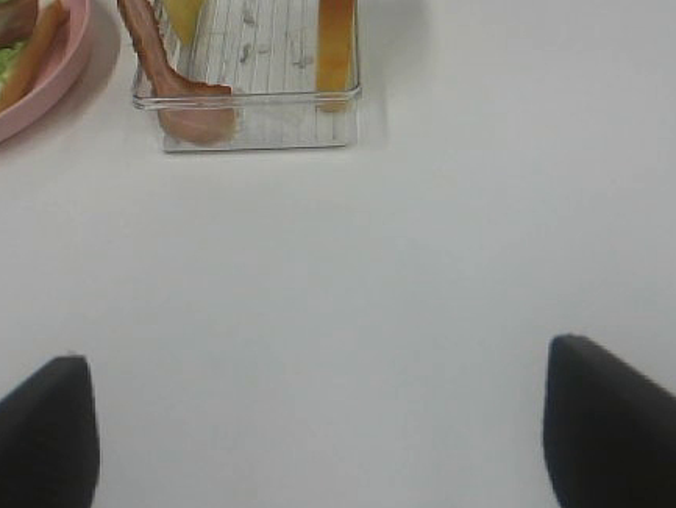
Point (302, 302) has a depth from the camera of 0.409 m.
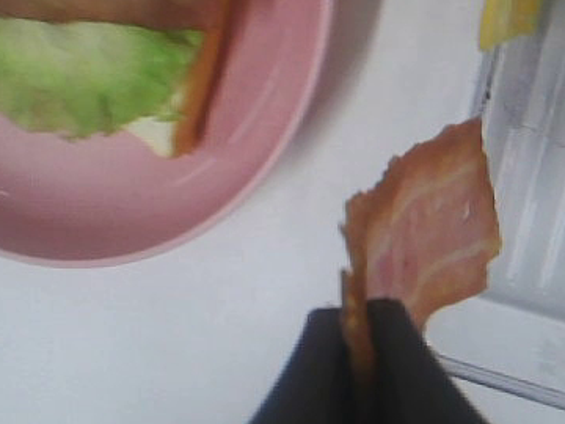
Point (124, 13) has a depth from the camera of 0.253 m.
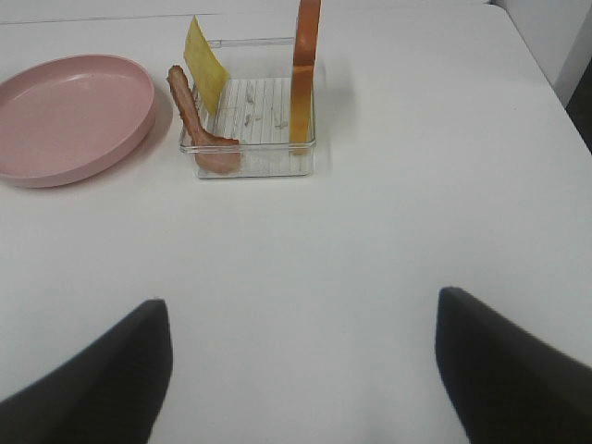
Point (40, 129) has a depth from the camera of 0.534 m.
